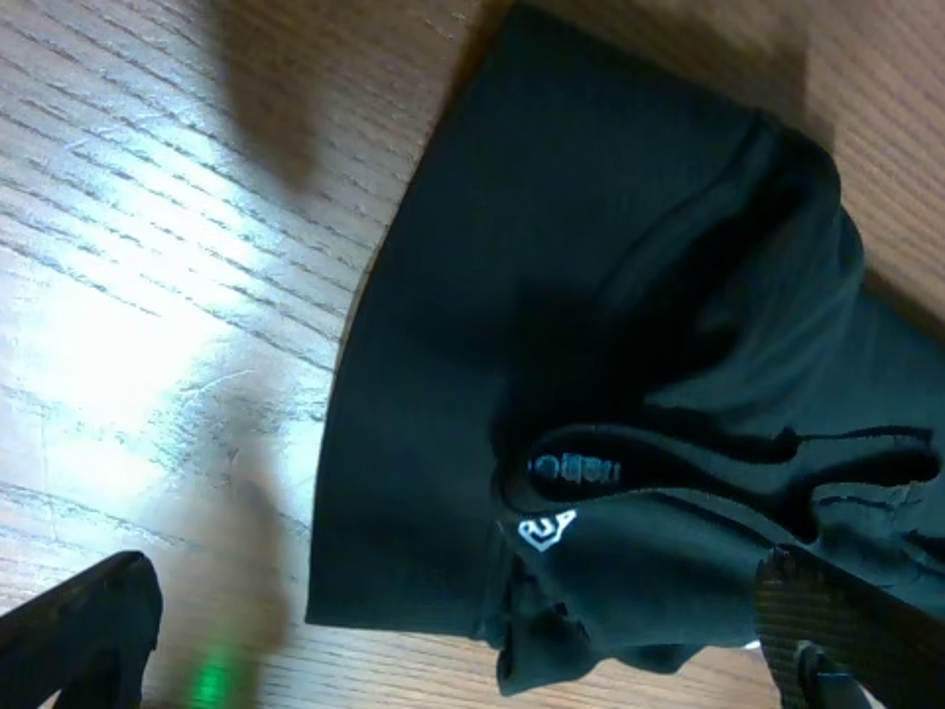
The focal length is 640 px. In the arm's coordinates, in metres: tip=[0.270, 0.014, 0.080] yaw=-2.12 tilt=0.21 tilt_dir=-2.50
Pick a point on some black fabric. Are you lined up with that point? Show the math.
Black fabric: pixel (638, 402)
Going straight down, the gripper lands at: (391, 312)
Error right in the image ≈ 0.064 m
Error up in the image ≈ -0.021 m
Image right, in the arm's axes = (cos(yaw), sin(yaw)) = (cos(-2.12), sin(-2.12)) = (-0.522, -0.853)
Image up, in the arm's axes = (-sin(yaw), cos(yaw)) = (0.853, -0.522)
Move = error right · image right + error up · image up = 0.064 · (-0.522, -0.853) + (-0.021) · (0.853, -0.522) = (-0.051, -0.044) m
Goal = tip + move = (0.270, 0.014) + (-0.051, -0.044) = (0.219, -0.030) m
Distance to move = √((-0.051)² + (-0.044)²) = 0.067 m
Lined up (within 0.02 m)? 0.067 ≥ 0.02, so no
